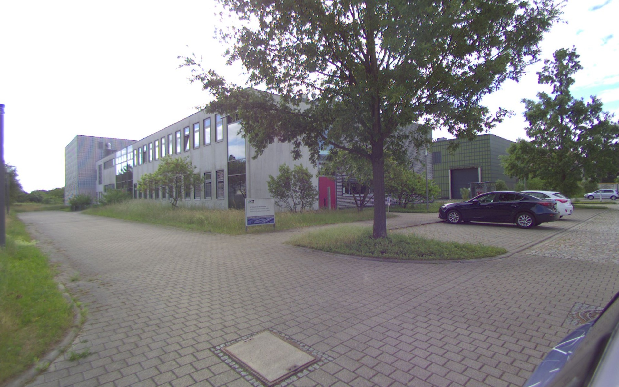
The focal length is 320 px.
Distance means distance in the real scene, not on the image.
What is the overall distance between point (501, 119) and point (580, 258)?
14.0 feet

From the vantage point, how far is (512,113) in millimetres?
9274

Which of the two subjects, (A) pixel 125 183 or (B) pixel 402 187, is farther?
(A) pixel 125 183

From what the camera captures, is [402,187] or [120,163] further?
[120,163]

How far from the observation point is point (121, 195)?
119 ft

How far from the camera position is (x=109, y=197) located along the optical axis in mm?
32898

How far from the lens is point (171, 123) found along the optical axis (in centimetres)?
2931

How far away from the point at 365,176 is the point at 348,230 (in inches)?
73.9

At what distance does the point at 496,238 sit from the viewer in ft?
30.6

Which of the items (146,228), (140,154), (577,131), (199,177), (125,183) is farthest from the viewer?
(125,183)

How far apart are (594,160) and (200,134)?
31.0 meters

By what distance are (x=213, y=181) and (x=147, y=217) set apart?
5.32 metres

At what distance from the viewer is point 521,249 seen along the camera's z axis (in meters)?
7.76

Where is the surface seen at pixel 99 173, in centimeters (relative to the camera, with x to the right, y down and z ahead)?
(-3445, -267, 5348)

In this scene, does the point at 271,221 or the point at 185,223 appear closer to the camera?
the point at 271,221

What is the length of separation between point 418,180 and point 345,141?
54.6ft

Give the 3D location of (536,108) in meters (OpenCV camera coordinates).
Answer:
(20.17, -6.82, 27.96)

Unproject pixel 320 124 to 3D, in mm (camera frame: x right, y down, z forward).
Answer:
(428, -1733, 8898)

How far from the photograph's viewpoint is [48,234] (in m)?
13.7

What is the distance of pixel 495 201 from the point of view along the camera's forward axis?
1320cm

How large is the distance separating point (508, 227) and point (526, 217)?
843mm

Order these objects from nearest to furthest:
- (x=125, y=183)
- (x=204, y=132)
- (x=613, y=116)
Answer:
(x=204, y=132)
(x=613, y=116)
(x=125, y=183)

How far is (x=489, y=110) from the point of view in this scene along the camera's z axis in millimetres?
9958
